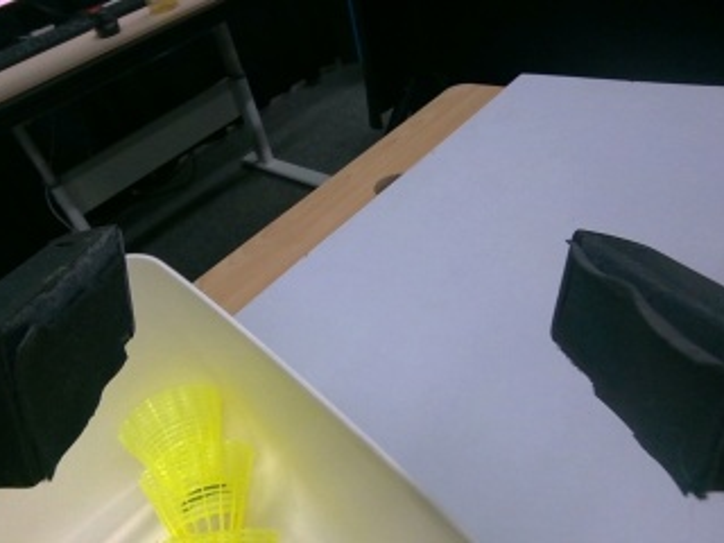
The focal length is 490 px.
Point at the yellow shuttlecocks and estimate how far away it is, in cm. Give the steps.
Pixel: (197, 476)
Edge pixels: (146, 492), (248, 485)
Size in pixels = √((248 − 146)² + (492 − 485)²) = 102 px
Actual size ≈ 5.7 cm
Distance = focal length × actual size / size in pixels = 490 × 5.7 / 102 = 27.4 cm
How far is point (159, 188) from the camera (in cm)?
215.8
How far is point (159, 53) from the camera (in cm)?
106.3
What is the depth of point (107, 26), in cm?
118.2
